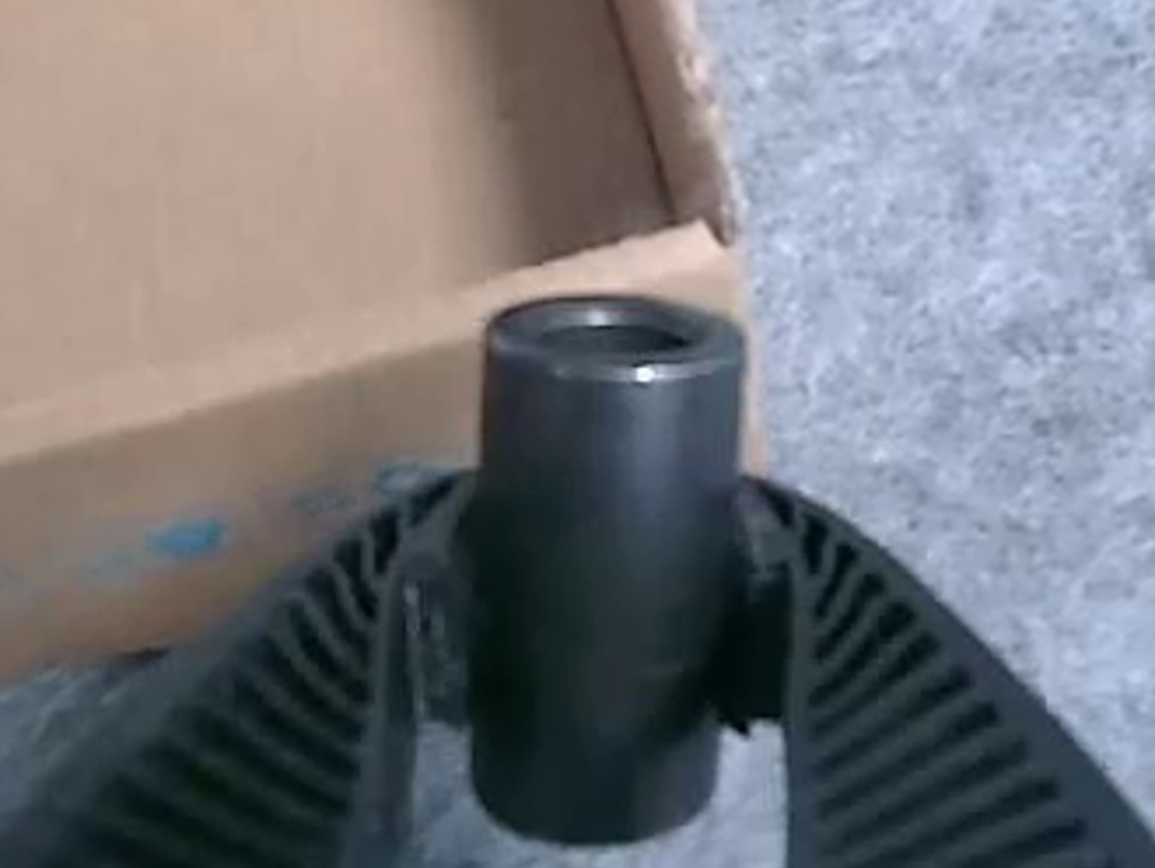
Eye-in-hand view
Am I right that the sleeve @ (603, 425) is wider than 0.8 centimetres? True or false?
true
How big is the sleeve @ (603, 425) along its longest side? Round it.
My estimate is 4 centimetres.
